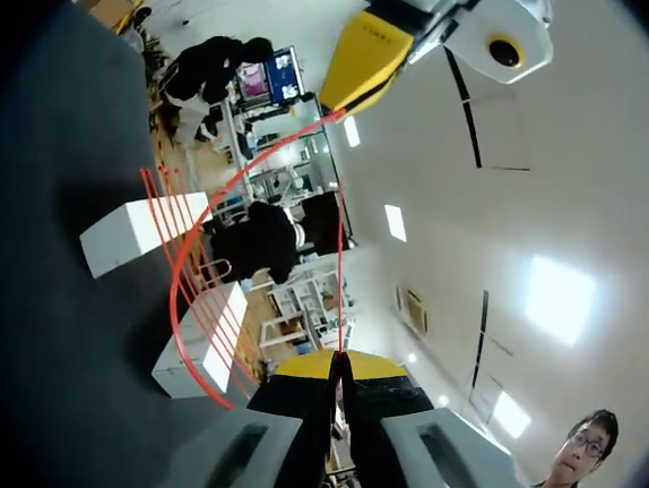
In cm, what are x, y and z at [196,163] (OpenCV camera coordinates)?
(-169.4, -104.6, 268.3)

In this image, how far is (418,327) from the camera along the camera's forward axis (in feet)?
13.75

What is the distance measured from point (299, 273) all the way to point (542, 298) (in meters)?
4.61

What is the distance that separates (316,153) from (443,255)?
3.73m

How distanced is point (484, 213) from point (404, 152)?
1532 millimetres

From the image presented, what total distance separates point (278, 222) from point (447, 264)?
222.3cm

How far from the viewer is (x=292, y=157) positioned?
203.42 inches

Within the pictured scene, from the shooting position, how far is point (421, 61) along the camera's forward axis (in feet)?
5.86

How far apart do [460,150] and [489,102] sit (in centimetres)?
62.6

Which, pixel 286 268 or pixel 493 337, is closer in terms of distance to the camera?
pixel 286 268

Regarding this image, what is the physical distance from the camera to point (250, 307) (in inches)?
129.99

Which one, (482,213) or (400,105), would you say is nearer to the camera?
(482,213)

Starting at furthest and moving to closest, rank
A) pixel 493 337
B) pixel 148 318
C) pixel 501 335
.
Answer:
1. pixel 493 337
2. pixel 501 335
3. pixel 148 318

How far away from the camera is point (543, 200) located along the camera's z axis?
111.0 centimetres

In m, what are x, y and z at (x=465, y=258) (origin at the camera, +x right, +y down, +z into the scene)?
(1.555, 0.160, 2.316)

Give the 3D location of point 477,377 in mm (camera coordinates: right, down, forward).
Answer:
(2077, 1847, 2402)

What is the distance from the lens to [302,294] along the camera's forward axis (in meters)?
4.94

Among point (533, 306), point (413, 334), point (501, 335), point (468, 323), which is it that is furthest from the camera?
point (413, 334)

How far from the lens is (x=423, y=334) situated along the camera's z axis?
409.7 centimetres

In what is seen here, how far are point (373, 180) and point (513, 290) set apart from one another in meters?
3.28

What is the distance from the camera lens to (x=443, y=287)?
116.04 inches

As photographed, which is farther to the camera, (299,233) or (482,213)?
(482,213)

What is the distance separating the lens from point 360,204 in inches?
209.96
